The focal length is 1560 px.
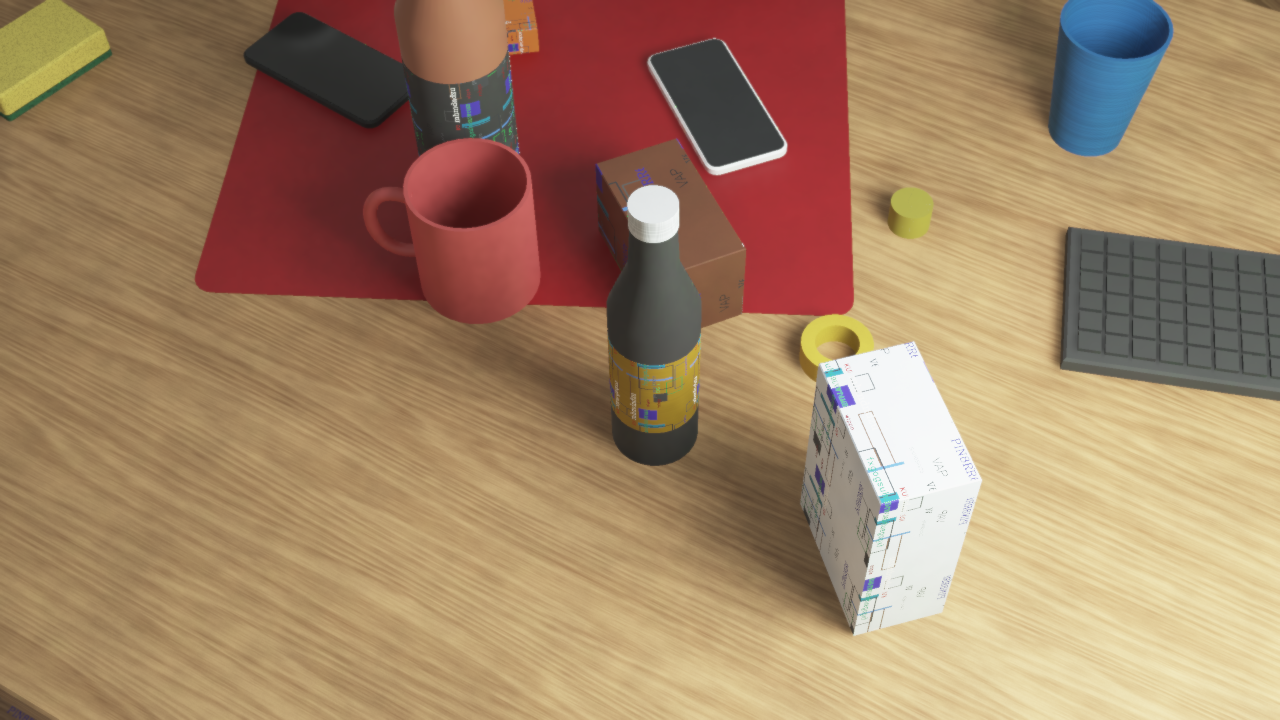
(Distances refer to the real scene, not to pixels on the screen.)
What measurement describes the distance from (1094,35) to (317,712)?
0.775 metres

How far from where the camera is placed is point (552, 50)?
4.351ft

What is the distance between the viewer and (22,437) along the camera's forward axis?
1092 mm

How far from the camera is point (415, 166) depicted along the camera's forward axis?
1105mm

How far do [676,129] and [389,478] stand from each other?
39.0 cm

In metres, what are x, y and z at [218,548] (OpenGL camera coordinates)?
(-0.280, -0.125, -1.036)

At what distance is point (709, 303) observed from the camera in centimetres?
112.3

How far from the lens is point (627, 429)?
104.8 cm

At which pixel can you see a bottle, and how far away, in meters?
(654, 337), 0.959 meters

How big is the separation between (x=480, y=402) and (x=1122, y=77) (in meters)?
0.533

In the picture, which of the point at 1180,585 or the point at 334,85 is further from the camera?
the point at 334,85

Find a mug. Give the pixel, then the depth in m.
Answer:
(467,258), 1.089 m

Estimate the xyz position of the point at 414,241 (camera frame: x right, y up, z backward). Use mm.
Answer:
(-161, 85, -1113)

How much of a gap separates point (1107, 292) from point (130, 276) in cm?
72.8

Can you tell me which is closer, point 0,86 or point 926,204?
point 926,204

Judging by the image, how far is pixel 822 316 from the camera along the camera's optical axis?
3.690 feet

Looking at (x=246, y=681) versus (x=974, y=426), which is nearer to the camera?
(x=246, y=681)

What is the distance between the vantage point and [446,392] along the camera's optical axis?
111.1 cm

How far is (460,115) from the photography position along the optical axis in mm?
1109
